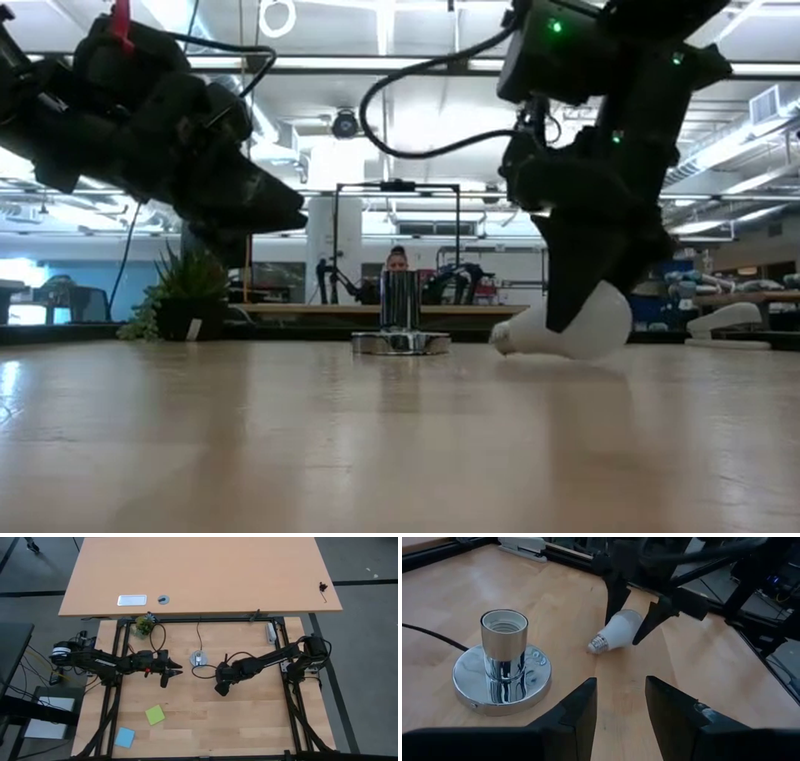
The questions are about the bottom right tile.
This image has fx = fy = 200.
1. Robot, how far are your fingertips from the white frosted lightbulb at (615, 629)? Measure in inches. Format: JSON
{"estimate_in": 7.5}
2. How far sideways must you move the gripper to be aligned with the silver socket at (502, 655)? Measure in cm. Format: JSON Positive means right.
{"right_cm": -10.2}
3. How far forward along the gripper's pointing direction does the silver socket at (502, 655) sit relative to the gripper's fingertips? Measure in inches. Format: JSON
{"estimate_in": 3.0}
